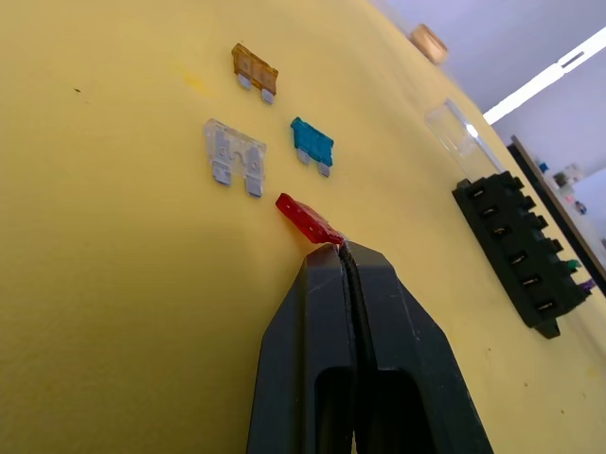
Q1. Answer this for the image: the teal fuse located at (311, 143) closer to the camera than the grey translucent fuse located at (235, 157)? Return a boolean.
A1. false

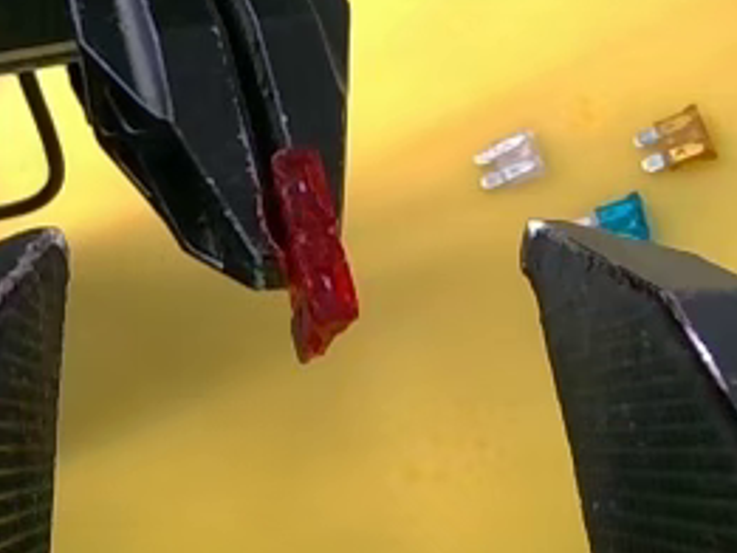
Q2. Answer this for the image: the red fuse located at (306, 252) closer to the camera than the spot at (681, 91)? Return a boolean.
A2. true

